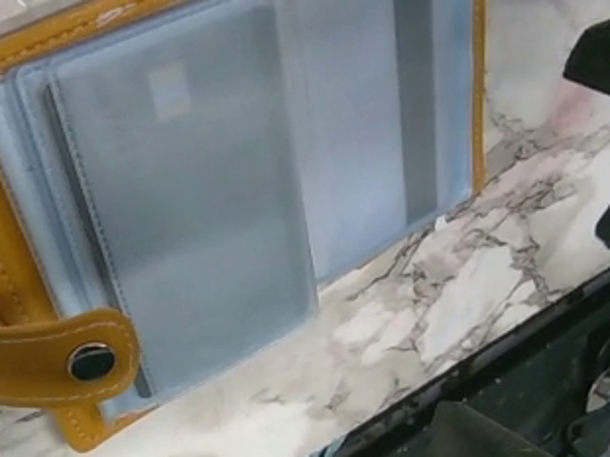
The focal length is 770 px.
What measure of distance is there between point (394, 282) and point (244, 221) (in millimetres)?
90

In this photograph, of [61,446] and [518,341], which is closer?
[61,446]

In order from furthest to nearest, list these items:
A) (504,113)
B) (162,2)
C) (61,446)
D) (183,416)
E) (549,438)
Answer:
(549,438) > (504,113) > (183,416) > (61,446) > (162,2)

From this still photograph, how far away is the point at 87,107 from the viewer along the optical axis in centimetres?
15.3

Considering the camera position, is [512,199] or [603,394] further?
[603,394]

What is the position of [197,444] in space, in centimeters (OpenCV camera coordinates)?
(-3.3, 6.6, 22.9)

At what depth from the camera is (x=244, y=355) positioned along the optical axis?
206 mm

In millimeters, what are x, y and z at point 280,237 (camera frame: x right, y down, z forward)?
(-7, 3, 201)

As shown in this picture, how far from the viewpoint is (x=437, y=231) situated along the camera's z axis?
0.272 metres

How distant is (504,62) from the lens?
260 mm

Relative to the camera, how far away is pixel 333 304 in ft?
0.814

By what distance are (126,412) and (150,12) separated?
0.096m

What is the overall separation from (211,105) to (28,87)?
41 millimetres

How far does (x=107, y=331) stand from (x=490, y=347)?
23.4 centimetres

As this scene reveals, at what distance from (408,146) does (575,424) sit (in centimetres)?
26.4

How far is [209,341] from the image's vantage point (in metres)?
0.196

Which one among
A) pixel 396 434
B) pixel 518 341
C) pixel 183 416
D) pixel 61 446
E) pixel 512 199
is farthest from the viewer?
pixel 518 341

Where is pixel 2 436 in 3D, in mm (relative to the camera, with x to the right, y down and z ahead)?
(-74, 51, 179)

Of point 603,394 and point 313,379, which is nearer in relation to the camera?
point 313,379

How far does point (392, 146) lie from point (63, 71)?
103mm

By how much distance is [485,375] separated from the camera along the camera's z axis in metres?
0.354

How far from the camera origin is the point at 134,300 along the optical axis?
0.177 meters

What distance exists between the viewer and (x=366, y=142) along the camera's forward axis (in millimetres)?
216
